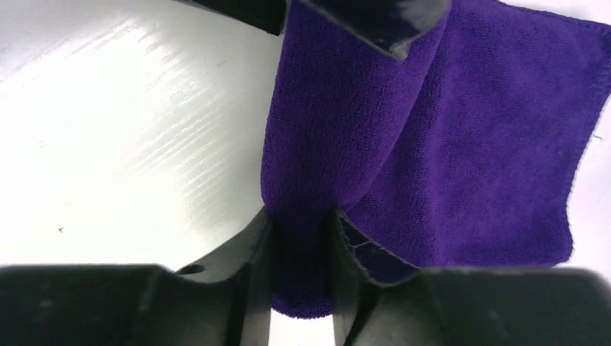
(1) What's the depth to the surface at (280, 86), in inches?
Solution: 4.9 inches
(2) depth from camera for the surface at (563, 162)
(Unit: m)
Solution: 0.193 meters
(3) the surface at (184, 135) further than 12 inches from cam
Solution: Nope
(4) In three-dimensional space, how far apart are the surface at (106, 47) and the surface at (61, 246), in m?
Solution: 0.084 meters
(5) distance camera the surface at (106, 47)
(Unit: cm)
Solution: 11.6 centimeters
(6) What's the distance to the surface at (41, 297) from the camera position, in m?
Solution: 0.033 meters
